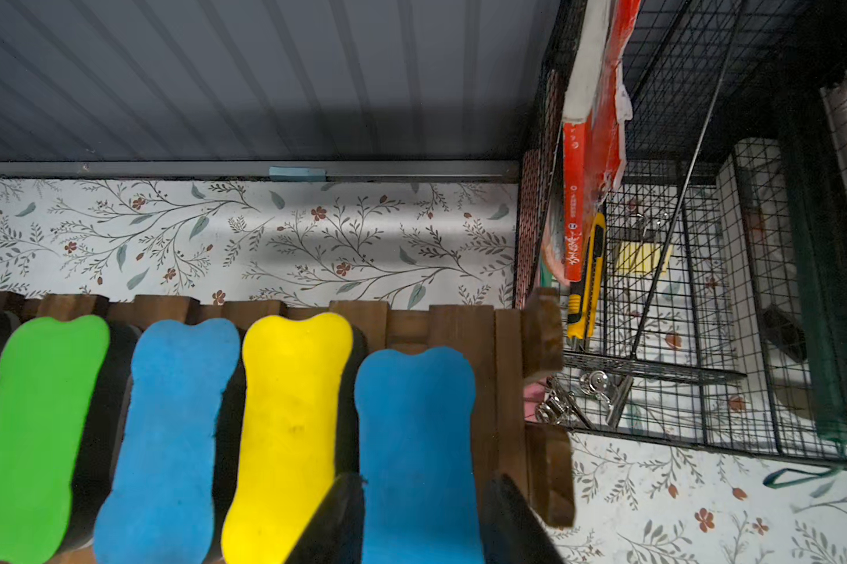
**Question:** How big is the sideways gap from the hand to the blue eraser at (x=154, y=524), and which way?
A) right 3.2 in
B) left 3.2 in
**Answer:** B

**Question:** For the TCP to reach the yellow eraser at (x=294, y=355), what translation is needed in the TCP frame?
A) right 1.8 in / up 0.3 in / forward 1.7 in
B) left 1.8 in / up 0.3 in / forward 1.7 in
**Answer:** B

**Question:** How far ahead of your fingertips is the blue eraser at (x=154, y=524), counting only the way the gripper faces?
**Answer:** 0.4 in

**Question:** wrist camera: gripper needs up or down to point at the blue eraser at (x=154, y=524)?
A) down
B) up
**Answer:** A

